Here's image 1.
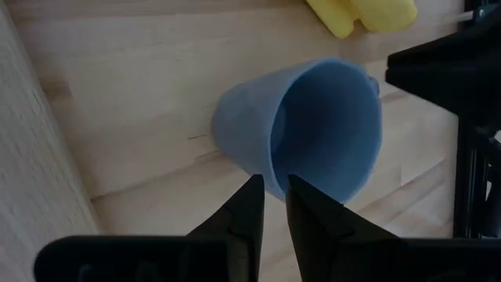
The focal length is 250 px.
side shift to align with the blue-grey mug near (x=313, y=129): Right: 4 cm.
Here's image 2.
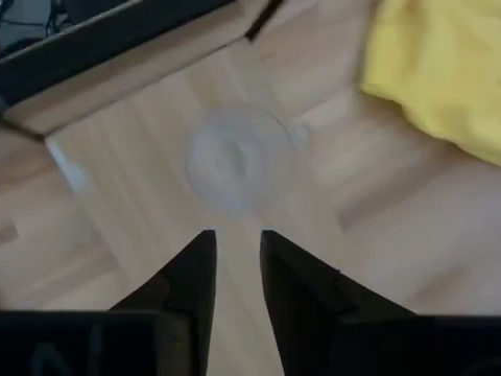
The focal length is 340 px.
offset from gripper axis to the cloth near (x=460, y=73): Right: 25 cm; up: 5 cm.
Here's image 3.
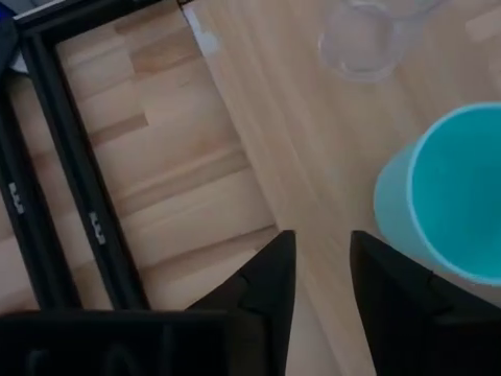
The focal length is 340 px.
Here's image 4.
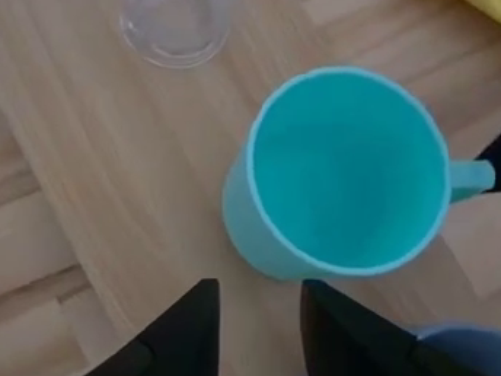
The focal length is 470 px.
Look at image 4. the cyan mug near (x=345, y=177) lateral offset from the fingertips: Right: 6 cm.
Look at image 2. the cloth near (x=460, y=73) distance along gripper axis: 28 cm.
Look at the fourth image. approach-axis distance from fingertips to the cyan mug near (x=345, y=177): 16 cm.
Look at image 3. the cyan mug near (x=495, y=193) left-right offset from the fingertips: Right: 12 cm.
